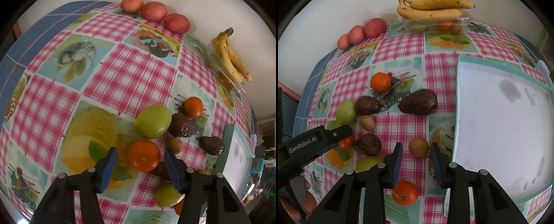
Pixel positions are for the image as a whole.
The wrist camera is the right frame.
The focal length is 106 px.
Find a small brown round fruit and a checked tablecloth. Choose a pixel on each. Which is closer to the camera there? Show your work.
Small brown round fruit: at (418, 146), depth ≈ 12.3 cm
Checked tablecloth: at (402, 51), depth ≈ 19.6 cm
Compare the depths: 12.3 < 19.6
Answer: small brown round fruit
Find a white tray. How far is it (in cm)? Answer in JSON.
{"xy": [502, 120], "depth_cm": 12.3}
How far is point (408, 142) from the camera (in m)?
0.148
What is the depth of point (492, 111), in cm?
13.1
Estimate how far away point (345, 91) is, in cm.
20.7
